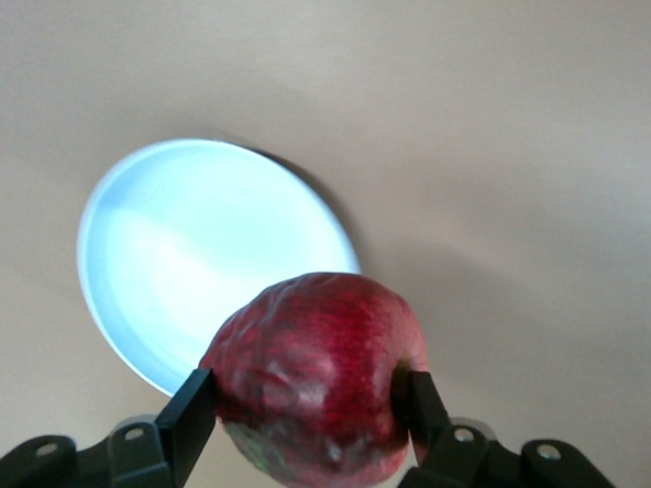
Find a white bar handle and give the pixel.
Not in this picture.
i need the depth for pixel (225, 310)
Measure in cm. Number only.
31.4
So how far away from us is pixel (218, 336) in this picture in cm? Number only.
15.8
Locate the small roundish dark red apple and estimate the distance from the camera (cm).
(312, 381), 12.7 cm
